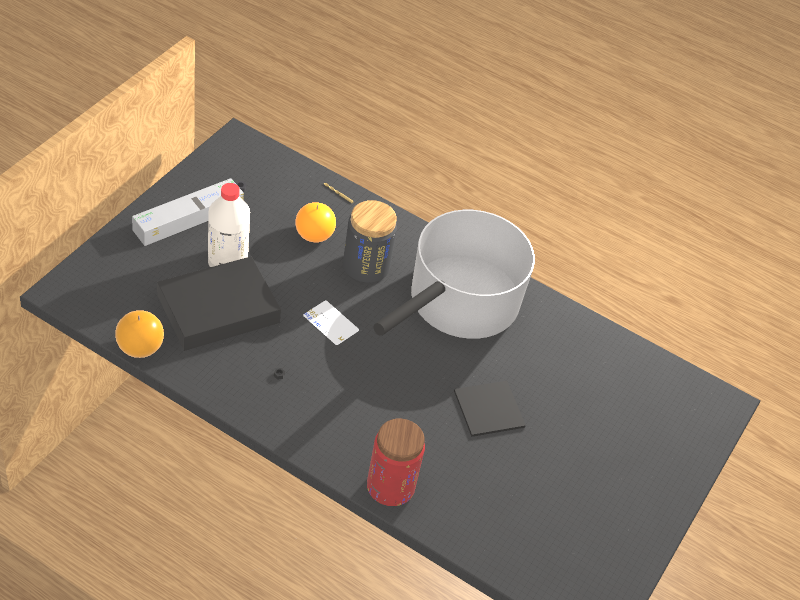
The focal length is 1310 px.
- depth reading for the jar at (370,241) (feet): 7
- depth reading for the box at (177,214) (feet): 8
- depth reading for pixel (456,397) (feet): 7
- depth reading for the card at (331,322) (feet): 7
